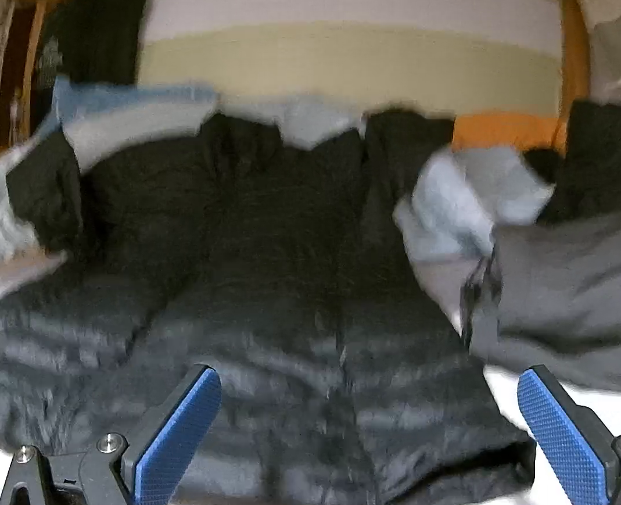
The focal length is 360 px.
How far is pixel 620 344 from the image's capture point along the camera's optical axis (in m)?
0.198

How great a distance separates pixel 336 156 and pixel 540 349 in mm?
465

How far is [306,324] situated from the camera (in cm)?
29.7

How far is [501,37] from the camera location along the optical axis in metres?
0.906

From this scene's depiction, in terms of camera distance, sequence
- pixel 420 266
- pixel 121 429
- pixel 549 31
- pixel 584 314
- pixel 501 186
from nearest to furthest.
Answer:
pixel 121 429
pixel 584 314
pixel 420 266
pixel 501 186
pixel 549 31

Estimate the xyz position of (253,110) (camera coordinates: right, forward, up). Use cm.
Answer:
(-15.3, 84.9, 35.7)

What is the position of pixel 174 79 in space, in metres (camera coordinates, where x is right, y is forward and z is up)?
(-0.461, 1.009, 0.555)

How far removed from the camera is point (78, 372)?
21.9cm

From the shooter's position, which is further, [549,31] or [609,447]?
[549,31]

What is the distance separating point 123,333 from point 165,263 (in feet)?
0.480

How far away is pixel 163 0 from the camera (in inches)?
36.28

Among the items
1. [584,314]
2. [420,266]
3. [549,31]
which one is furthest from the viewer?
[549,31]

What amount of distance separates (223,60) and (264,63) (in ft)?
0.447

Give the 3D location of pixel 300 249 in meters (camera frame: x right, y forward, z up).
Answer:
(-0.012, 0.441, 0.004)

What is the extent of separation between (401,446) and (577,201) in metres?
0.488

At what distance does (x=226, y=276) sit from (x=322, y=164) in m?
0.327

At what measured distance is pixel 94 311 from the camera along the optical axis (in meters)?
0.308

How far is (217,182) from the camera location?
617 millimetres

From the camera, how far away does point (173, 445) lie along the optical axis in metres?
0.077

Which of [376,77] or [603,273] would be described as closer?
[603,273]

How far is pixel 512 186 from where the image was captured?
662mm

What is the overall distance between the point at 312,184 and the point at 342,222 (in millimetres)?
123

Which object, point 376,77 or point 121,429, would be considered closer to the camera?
point 121,429
